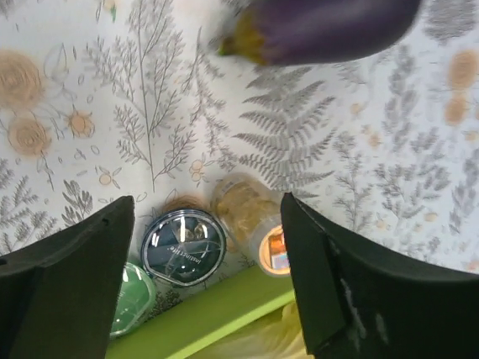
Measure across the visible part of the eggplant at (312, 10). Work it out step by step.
True size ~ 12.3 cm
Edge pixels: (240, 15), (420, 3)
Size in pixels = sqrt((420 - 240)**2 + (15 - 3)**2) = 180 px
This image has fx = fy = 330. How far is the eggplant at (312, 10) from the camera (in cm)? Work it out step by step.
Distance from the camera = focal length * true size / size in pixels = 330 * 12.3 / 180 = 22.6 cm
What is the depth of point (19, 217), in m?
0.26
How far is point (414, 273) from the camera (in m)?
0.07
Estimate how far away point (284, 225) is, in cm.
14.6
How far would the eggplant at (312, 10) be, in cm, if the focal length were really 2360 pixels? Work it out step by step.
Distance from the camera = focal length * true size / size in pixels = 2360 * 12.3 / 180 = 161.3 cm
